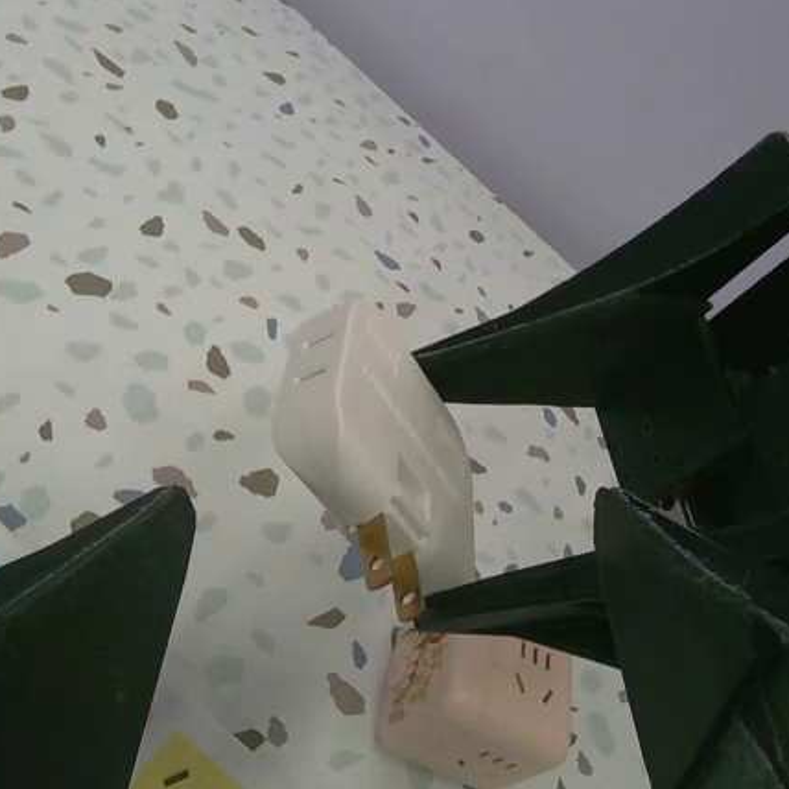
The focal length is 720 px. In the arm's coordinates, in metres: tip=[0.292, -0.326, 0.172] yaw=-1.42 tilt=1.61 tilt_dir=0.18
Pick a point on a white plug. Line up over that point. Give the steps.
White plug: pixel (367, 432)
Spot straight below the gripper: (385, 507)
Gap right in the picture ≈ -0.009 m
Gap up in the picture ≈ 0.012 m
Picture right, in the arm's axes = (cos(yaw), sin(yaw)) = (cos(-1.42), sin(-1.42)) = (0.150, -0.989)
Picture up, in the arm's axes = (-sin(yaw), cos(yaw)) = (0.989, 0.150)
Move = gap right × picture right + gap up × picture up = -0.009 × (0.150, -0.989) + 0.012 × (0.989, 0.150) = (0.011, 0.011) m
New position = tip + move = (0.292, -0.326) + (0.011, 0.011) = (0.303, -0.315) m
Distance to move = √(0.011² + 0.011²) = 0.016 m
Lined up before moving (within 0.02 m)? 0.016 < 0.02, so yes
